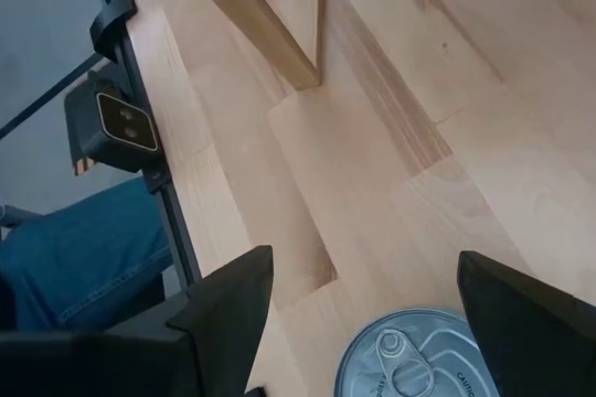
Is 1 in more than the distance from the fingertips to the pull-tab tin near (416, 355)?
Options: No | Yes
No
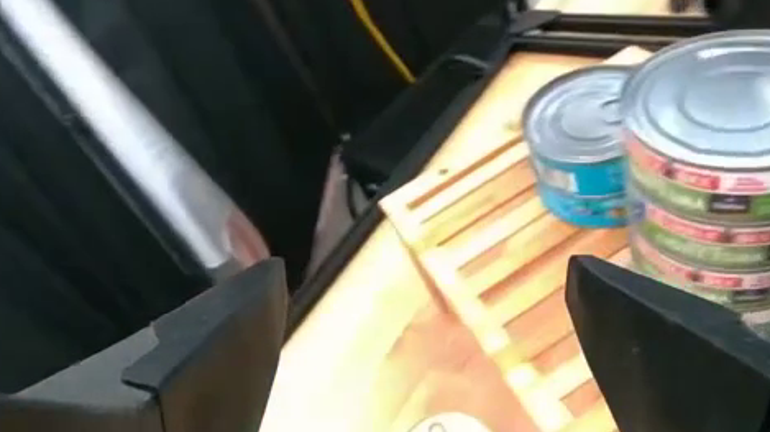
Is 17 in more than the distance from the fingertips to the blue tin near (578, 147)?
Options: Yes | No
Yes
